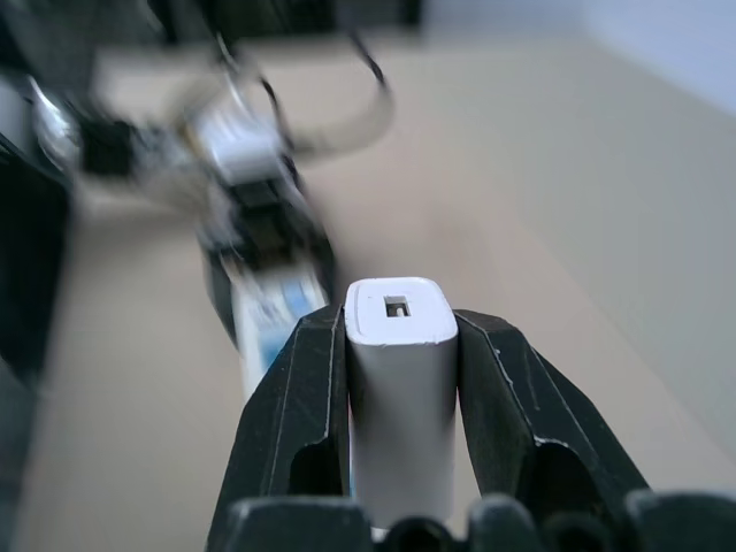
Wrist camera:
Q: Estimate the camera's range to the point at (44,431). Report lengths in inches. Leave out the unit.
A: 10.6
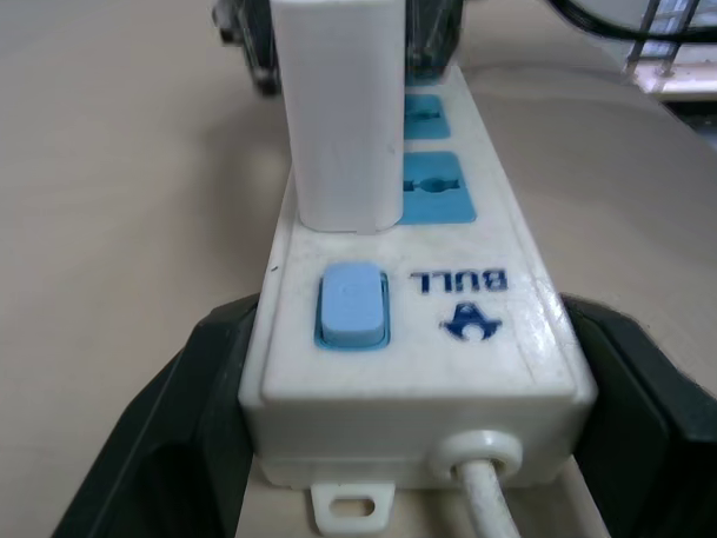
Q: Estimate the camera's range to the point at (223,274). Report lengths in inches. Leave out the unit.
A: 5.5
